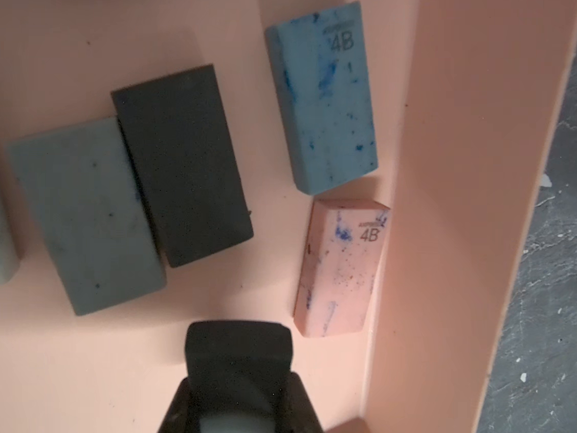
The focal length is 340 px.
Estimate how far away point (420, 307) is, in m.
0.110
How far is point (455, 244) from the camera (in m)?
0.096
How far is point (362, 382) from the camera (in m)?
0.139
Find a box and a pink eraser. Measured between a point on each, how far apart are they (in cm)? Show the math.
Box: pixel (458, 176), depth ≈ 9.3 cm
Pink eraser: pixel (341, 266), depth ≈ 10.9 cm
Difference in the image plane ≈ 3.7 cm
Depth difference = 10.9 - 9.3 = 1.6 cm
Straight-line distance = sqrt(difference in the image plane^2 + depth difference^2) = sqrt(3.7^2 + 1.6^2) = 4.0 cm
